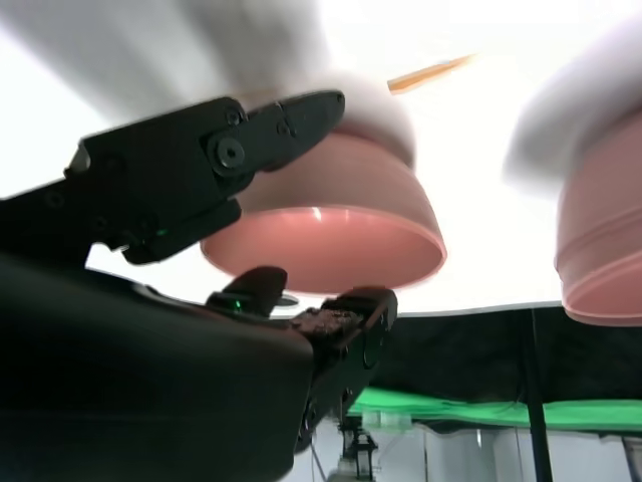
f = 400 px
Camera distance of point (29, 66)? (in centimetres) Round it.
18 centimeters
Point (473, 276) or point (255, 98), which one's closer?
point (255, 98)
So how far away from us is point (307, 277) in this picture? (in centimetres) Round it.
30 centimeters
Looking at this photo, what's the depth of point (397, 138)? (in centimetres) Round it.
21 centimeters
